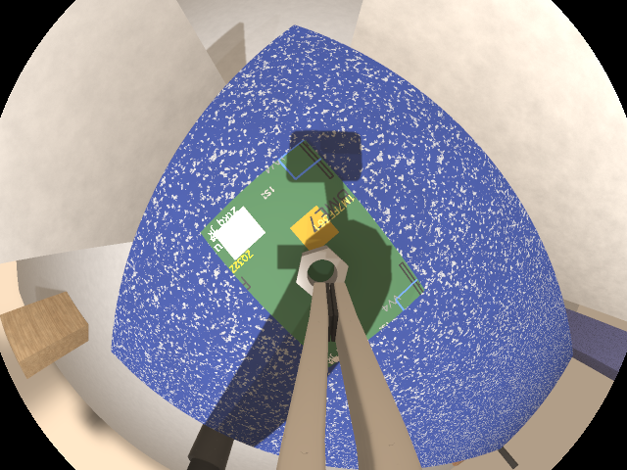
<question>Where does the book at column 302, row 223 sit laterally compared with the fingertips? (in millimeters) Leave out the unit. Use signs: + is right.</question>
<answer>-18</answer>
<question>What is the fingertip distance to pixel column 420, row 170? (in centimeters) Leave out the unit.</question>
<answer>18</answer>
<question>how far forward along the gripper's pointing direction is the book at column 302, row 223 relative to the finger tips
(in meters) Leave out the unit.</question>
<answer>0.08</answer>
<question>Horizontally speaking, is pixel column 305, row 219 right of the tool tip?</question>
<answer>no</answer>
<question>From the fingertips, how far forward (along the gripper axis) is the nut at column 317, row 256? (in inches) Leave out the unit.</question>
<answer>2</answer>
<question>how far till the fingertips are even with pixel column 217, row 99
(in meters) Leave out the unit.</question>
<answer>0.14</answer>
